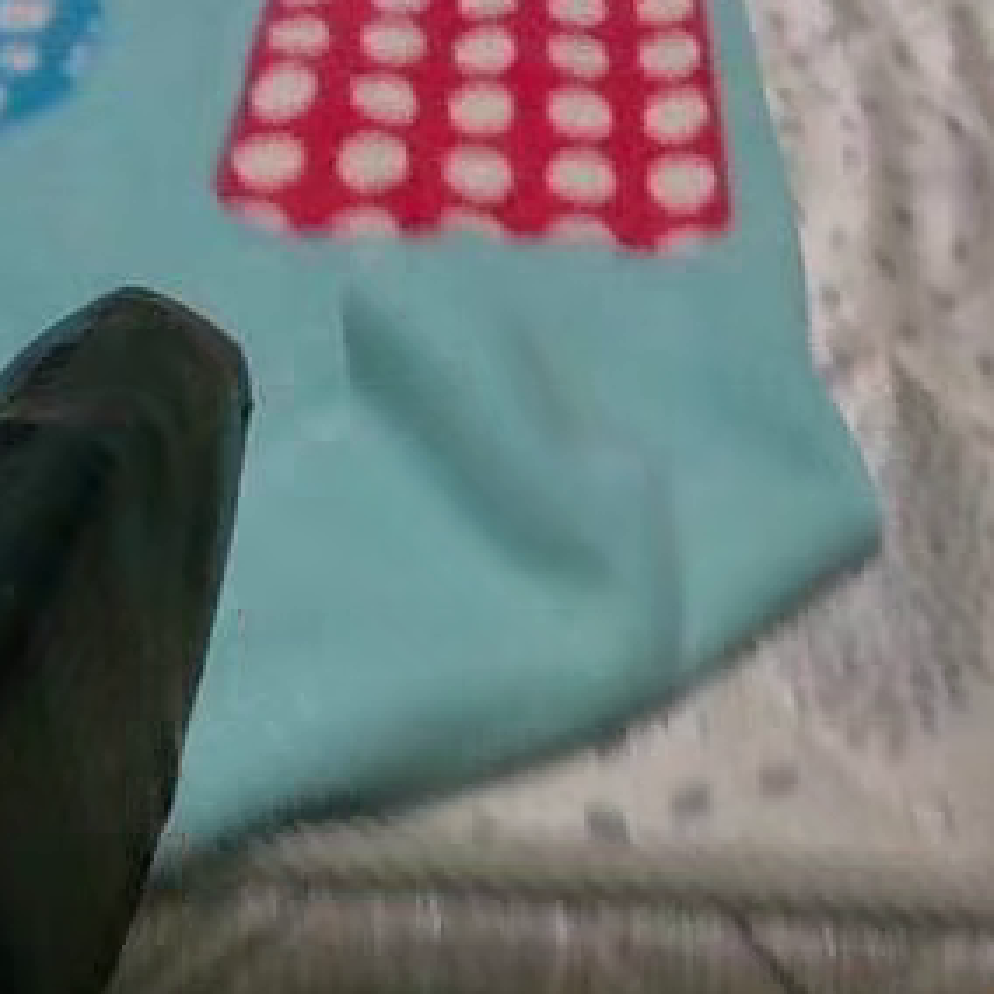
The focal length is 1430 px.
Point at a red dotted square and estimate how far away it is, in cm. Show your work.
Position in the image: (523, 99)
Opposite edges: (247, 84), (719, 109)
Span in the image = sqrt((719 - 247)**2 + (109 - 84)**2) = 473 px
Real span ~ 13.5 cm
Depth = focal length * real span / span in the image = 1430 * 13.5 / 473 = 40.8 cm
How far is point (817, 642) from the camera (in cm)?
28.5
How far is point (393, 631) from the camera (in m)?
0.266
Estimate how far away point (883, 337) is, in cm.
35.6
